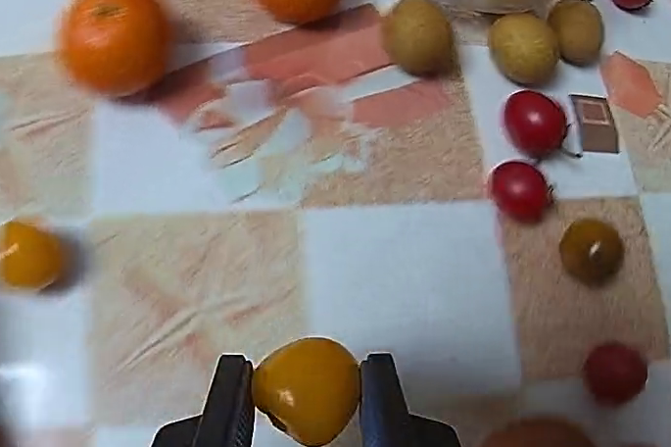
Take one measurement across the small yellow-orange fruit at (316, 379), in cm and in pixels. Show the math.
True size ≈ 2.1 cm
Opposite edges: (274, 426), (345, 349)
Size in the image = √((345 - 274)² + (426 - 349)²) = 105 px
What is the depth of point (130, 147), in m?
0.192
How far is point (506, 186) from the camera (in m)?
0.189
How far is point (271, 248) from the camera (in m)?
0.186
